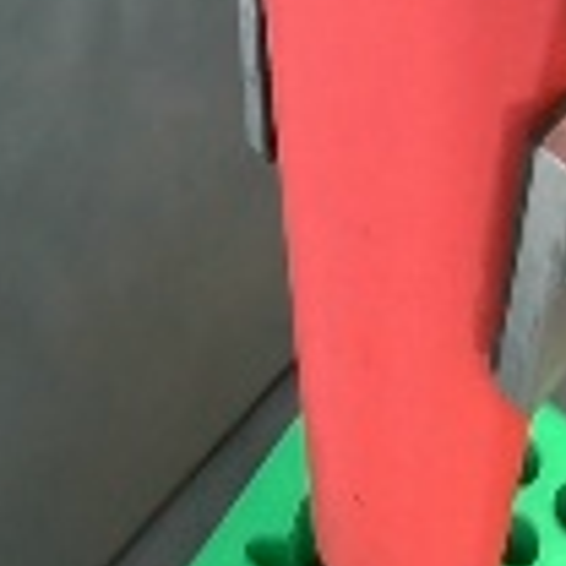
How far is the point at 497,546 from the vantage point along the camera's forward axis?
20.8 cm

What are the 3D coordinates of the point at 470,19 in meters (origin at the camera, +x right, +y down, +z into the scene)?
(0.024, -0.025, 0.111)

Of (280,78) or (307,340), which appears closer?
(280,78)

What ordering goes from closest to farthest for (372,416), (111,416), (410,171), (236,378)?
1. (410,171)
2. (372,416)
3. (111,416)
4. (236,378)

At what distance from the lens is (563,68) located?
0.394ft

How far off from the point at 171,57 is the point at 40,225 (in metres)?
0.093

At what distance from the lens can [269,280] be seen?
0.471 m

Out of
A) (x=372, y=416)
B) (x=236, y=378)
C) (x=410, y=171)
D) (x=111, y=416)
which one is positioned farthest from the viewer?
(x=236, y=378)

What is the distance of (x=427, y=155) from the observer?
125 mm

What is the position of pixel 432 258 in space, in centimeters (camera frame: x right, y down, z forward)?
(2.4, -0.3, 13.7)

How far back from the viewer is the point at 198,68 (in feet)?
1.497

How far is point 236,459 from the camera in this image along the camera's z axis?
455 mm

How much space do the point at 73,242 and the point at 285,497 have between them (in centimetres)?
14.0

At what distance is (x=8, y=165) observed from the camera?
1.355 ft

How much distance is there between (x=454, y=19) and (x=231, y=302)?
35.4 cm

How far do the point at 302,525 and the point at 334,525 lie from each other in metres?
0.191

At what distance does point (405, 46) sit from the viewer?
115mm

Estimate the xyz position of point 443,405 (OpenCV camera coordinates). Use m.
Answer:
(0.031, 0.017, 0.159)

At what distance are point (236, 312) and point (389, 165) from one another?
33.6 cm

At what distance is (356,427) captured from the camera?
6.69 inches

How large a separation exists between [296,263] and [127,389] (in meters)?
0.286

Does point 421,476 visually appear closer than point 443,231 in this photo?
No
